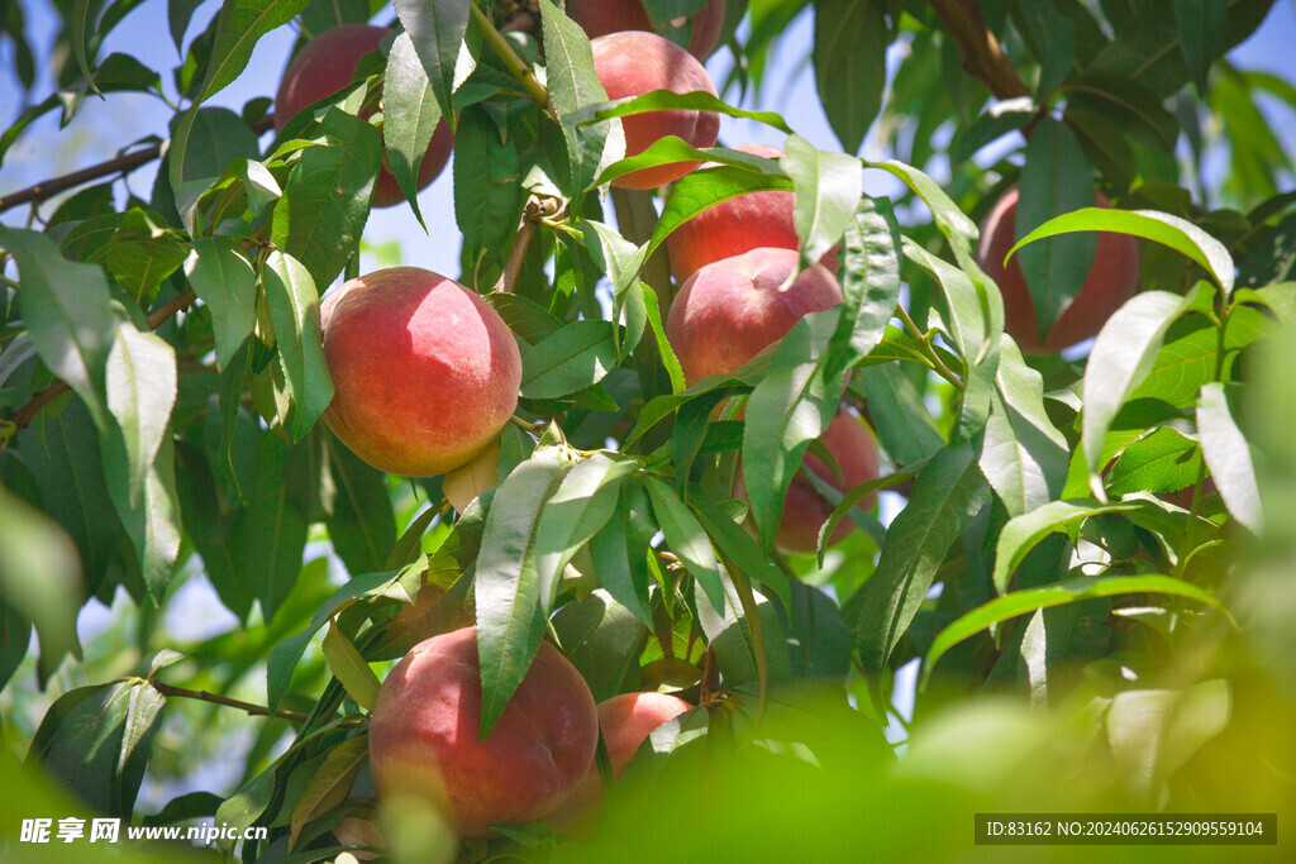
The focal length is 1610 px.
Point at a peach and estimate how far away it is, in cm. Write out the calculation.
Pixel: (454, 744)
Endpoints: (370, 725), (595, 746)
Apparent size = sqrt((595 - 370)**2 + (746 - 725)**2) = 226 px
True size ~ 7.9 cm
Distance = focal length * true size / apparent size = 1610 * 7.9 / 226 = 56.3 cm
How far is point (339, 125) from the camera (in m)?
0.63
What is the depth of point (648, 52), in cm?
69.1
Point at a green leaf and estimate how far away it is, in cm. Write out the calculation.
Pixel: (1058, 600)
Endpoints: (928, 649), (1210, 595)
Apparent size = sqrt((1210 - 928)**2 + (649 - 595)**2) = 287 px
True size ~ 8.1 cm
Distance = focal length * true size / apparent size = 1610 * 8.1 / 287 = 45.4 cm
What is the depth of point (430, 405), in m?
0.60
